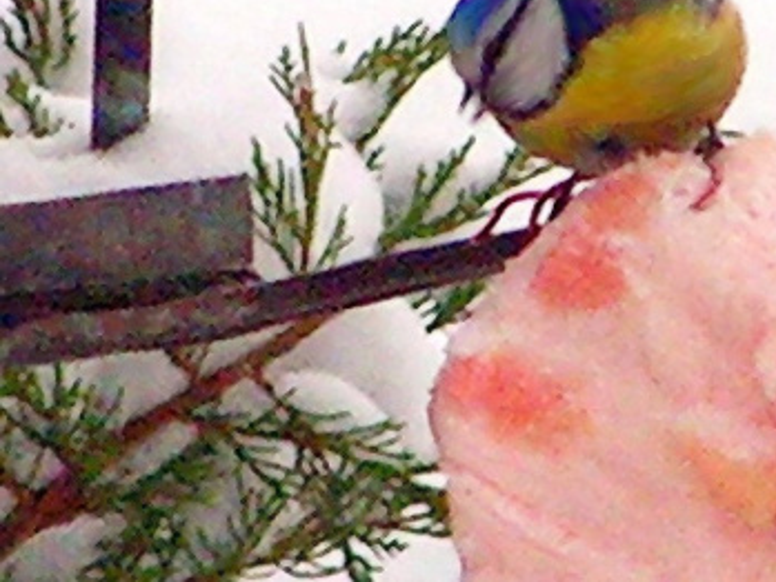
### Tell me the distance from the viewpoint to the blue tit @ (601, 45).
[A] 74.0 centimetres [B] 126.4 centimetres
A

